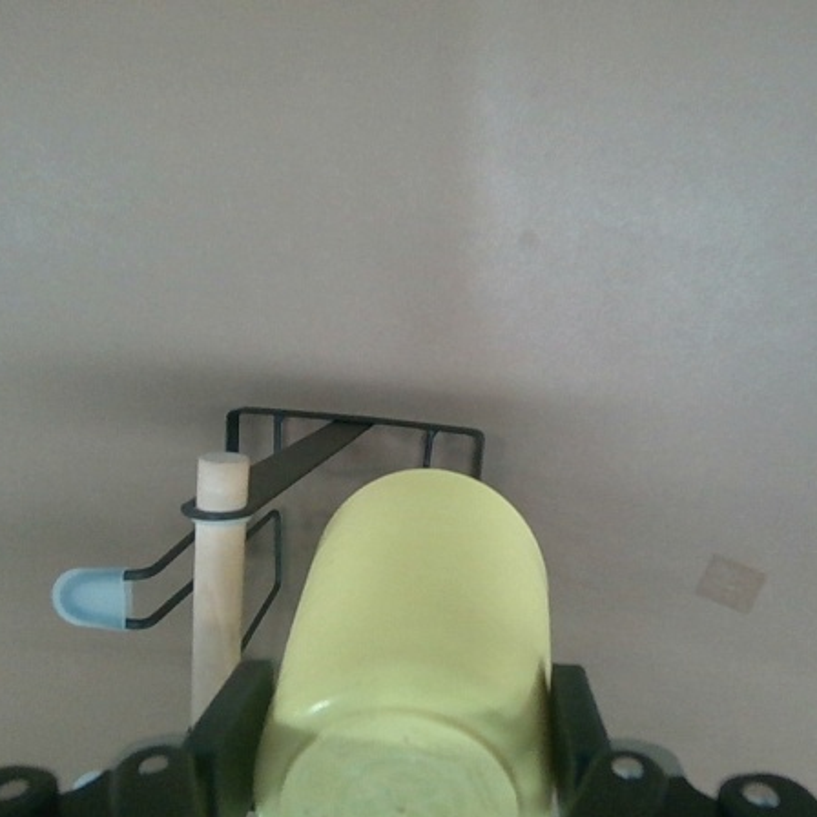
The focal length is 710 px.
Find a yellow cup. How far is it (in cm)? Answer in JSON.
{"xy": [403, 765], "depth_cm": 12.1}
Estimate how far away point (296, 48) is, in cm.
33.4
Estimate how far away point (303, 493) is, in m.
0.37
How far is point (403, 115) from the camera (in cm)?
33.5
